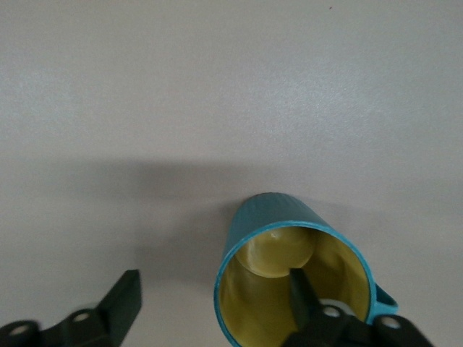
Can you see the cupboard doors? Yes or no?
no
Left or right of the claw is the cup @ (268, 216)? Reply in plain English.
right
